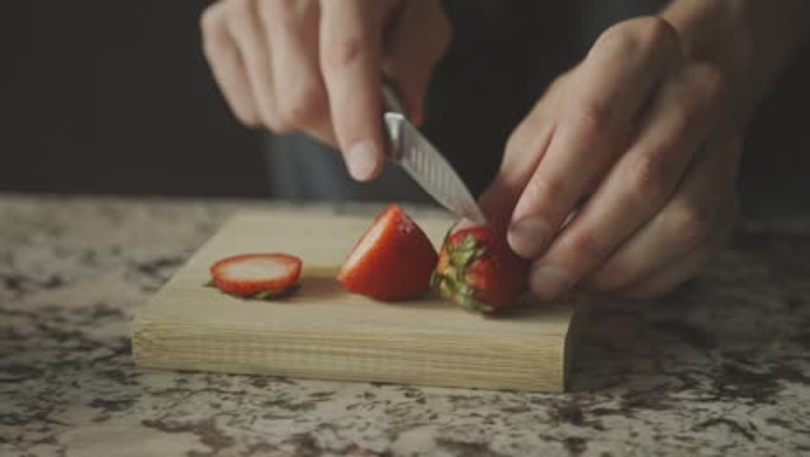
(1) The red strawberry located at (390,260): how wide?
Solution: Approximately 1.6 inches
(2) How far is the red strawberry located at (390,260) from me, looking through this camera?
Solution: Approximately 31.1 inches
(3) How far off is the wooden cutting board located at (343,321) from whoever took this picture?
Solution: Approximately 30.4 inches
